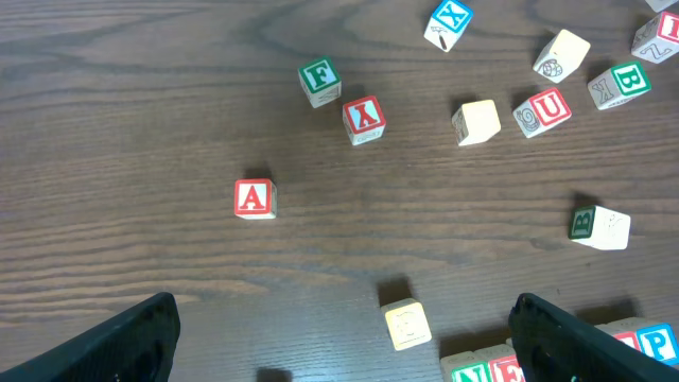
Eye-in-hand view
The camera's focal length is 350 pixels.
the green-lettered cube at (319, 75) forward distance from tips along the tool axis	10.0 in
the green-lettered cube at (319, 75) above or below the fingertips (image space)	Above
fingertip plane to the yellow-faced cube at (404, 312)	5.2 in
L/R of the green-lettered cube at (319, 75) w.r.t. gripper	Left
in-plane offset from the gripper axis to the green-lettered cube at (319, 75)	0.8 in to the left, 1.1 in up
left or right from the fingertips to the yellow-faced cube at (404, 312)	Right
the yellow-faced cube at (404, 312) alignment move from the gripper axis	2.0 in to the right, 5.3 in down
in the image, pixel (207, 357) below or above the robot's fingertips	Below
